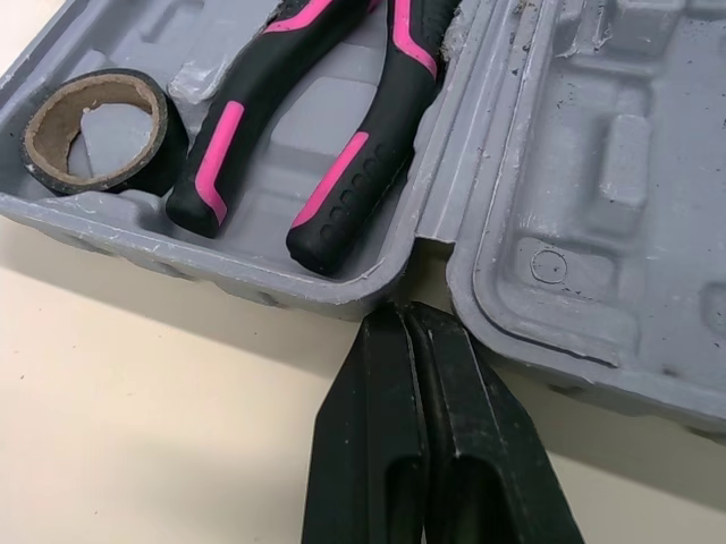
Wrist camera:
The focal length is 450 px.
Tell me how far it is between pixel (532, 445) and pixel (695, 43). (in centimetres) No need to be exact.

11

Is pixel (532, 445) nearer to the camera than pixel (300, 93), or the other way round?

pixel (532, 445)

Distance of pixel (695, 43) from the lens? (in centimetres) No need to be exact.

11

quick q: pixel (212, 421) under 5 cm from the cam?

nope

